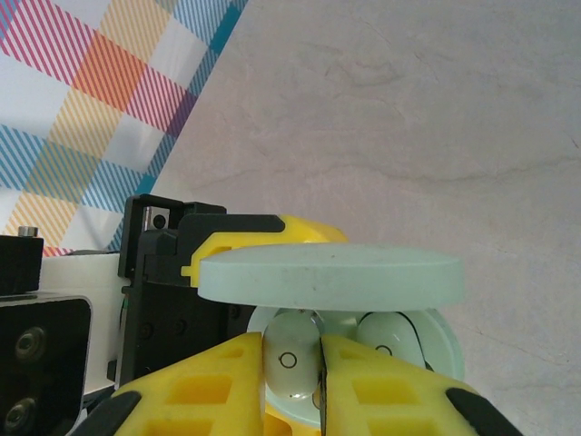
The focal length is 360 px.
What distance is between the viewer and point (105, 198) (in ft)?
2.088

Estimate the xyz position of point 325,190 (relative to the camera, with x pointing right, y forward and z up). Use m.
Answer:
(0.049, 0.448, 0.036)

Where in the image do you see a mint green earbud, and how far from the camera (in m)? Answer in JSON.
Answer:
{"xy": [290, 358], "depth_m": 0.082}

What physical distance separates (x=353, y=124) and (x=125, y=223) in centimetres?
35.6

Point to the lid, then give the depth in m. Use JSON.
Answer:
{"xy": [332, 277], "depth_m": 0.060}

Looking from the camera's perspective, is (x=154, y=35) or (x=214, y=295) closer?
(x=214, y=295)

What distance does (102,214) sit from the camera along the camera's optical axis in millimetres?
644

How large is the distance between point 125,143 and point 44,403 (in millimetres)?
592

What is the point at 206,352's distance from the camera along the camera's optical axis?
0.079 metres

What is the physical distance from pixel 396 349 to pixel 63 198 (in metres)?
0.637

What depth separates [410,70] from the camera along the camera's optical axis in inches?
16.49

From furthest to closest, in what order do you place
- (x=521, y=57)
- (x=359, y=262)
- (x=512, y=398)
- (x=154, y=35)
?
(x=154, y=35) > (x=521, y=57) > (x=512, y=398) > (x=359, y=262)

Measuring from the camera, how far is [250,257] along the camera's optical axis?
7.5 cm

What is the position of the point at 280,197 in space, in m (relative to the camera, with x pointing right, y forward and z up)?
(-0.007, 0.481, 0.029)

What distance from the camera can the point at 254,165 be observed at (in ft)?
1.692

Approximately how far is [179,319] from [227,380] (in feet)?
0.250

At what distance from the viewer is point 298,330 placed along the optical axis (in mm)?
83

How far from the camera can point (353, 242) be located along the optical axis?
41.4 centimetres

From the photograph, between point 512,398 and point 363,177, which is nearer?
point 512,398
